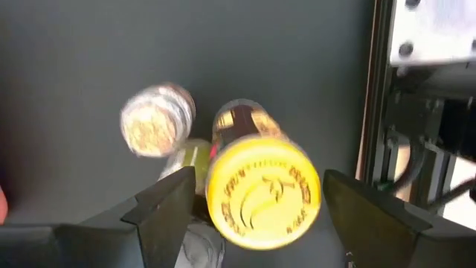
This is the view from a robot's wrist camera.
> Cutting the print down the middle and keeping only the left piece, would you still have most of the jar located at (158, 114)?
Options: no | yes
yes
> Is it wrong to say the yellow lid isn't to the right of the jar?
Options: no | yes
yes
